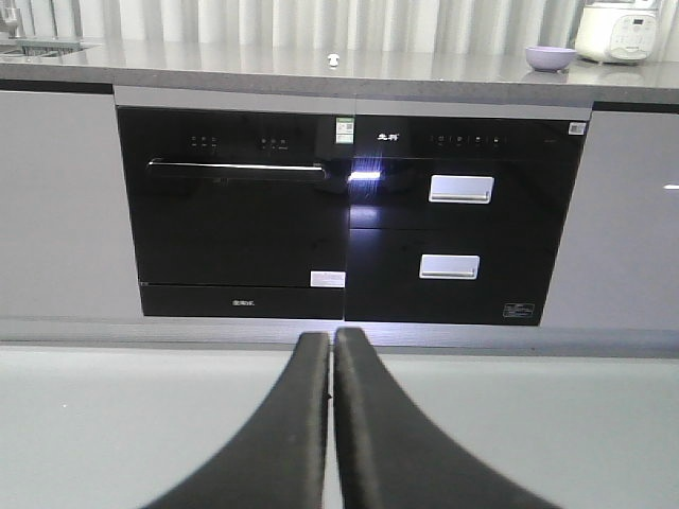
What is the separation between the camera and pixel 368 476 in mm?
70

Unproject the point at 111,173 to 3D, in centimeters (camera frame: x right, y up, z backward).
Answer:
(-54.2, 15.5, -135.4)

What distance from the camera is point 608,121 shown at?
1324 mm

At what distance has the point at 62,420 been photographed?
1323mm

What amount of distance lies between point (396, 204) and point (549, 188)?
40.0 cm

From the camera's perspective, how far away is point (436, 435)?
77 mm

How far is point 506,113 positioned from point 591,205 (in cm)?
35.7

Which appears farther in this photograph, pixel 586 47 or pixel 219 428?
pixel 586 47

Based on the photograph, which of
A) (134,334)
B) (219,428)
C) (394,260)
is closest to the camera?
(219,428)

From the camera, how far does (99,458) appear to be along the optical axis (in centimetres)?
122.0

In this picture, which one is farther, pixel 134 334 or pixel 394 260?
pixel 134 334

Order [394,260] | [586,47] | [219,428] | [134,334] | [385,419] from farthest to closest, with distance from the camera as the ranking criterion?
[586,47] > [134,334] > [394,260] > [219,428] > [385,419]

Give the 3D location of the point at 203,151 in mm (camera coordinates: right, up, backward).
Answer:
(-310, 210, -1343)

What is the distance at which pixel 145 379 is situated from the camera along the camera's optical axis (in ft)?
4.834

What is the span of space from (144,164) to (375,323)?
2.589 feet

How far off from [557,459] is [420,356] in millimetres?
459

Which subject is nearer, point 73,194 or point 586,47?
point 73,194

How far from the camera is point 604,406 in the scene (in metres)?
1.443

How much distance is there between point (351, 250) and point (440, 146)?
369 millimetres

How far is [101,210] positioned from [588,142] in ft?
4.129

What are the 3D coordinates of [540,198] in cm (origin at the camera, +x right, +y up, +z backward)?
(56.8, 9.5, -141.7)

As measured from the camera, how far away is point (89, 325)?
61.88 inches

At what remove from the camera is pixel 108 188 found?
137.1 cm
